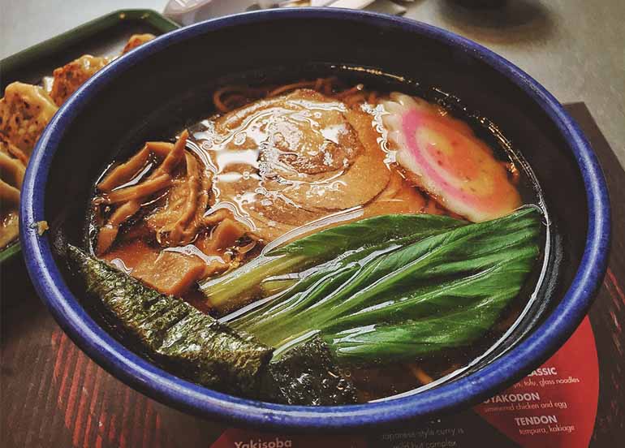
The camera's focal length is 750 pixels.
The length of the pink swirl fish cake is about 67 mm.
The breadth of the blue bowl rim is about 172 mm.
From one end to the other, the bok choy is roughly 113 mm.
